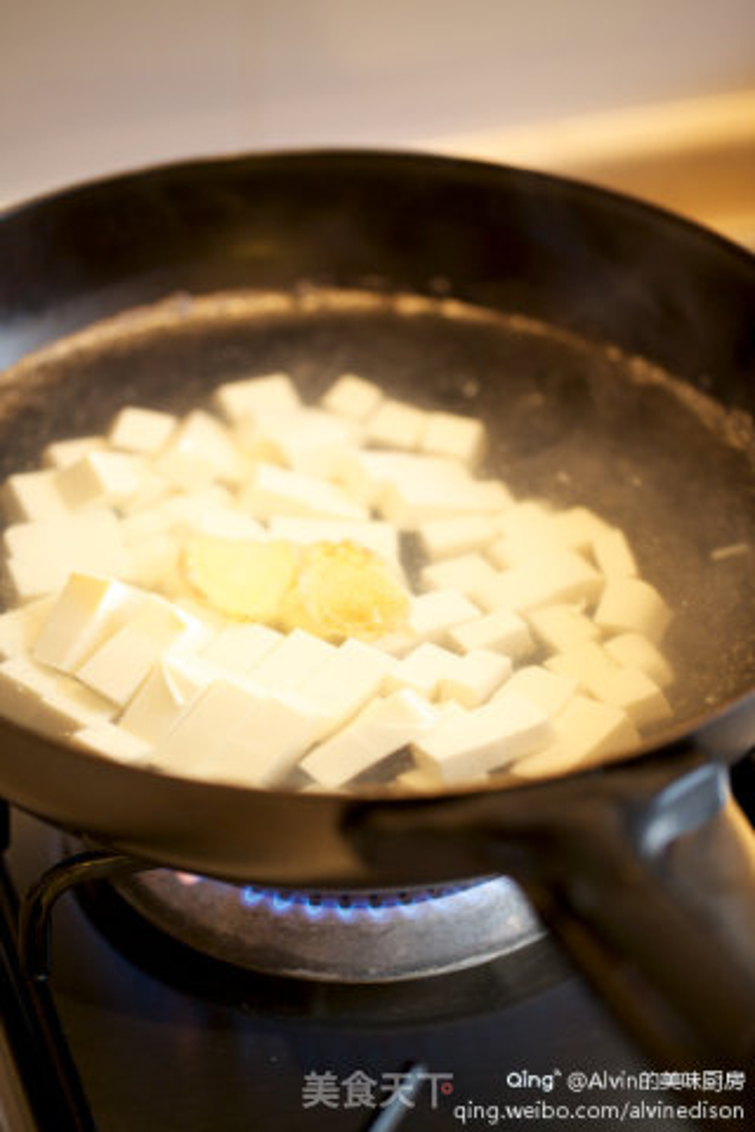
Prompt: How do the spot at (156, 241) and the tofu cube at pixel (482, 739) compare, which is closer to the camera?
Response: The tofu cube at pixel (482, 739).

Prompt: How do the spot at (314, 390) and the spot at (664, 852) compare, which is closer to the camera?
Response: The spot at (664, 852).

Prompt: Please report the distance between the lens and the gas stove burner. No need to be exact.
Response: 56 cm.

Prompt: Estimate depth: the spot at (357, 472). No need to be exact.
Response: 62 cm.

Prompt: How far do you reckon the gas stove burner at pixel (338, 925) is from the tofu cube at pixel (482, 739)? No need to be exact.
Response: 9 cm.

